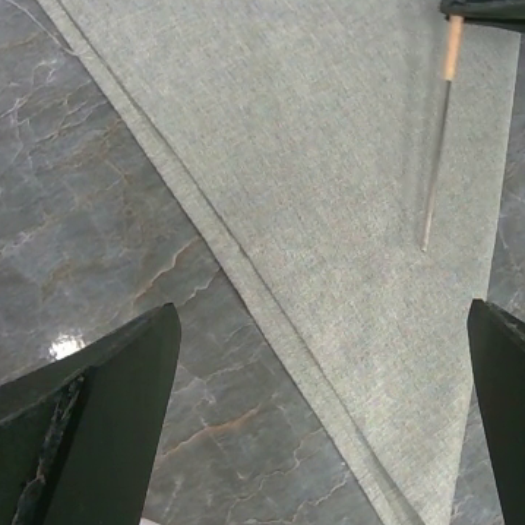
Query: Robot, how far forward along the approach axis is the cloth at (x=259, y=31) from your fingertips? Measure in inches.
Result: 9.5 in in the pointing direction.
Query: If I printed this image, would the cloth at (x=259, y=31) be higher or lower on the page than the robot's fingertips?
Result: The cloth at (x=259, y=31) is higher in the image.
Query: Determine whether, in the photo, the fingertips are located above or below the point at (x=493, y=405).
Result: The fingertips appear above the point at (x=493, y=405) in the photo.
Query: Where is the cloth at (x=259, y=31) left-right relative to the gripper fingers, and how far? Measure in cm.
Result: Estimate: 4.0 cm to the left.
